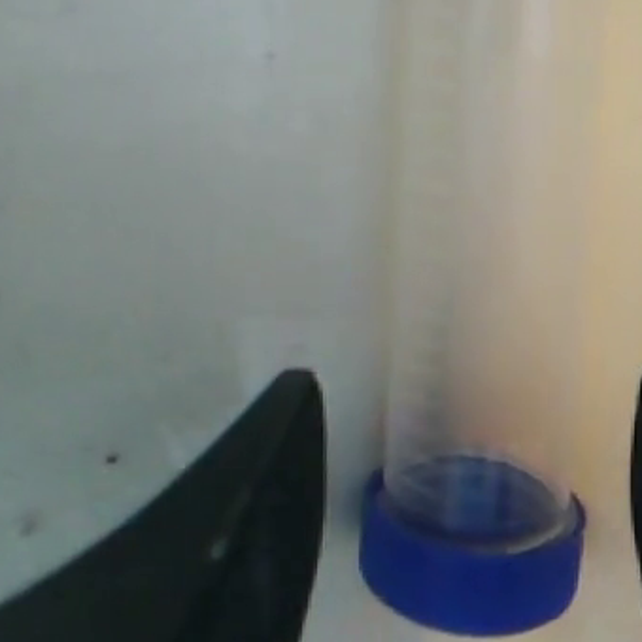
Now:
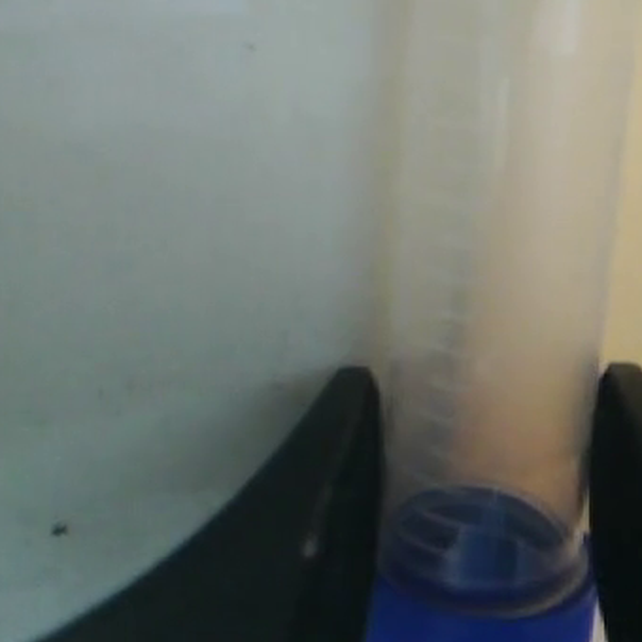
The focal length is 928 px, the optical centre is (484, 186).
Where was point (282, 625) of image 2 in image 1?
on the gripper
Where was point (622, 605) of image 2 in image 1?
on the gripper
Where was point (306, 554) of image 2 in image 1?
on the gripper
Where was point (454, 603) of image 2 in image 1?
on the gripper
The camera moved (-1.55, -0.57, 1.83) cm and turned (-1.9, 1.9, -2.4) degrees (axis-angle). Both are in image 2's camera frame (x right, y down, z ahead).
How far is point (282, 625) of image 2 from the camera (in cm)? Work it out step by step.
Match in image 1: it moves with the camera, so can't triangulate
Depth by eye ≈ 6.6 cm
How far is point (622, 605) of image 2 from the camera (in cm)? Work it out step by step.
Match in image 1: it moves with the camera, so can't triangulate
Depth by eye ≈ 6.8 cm
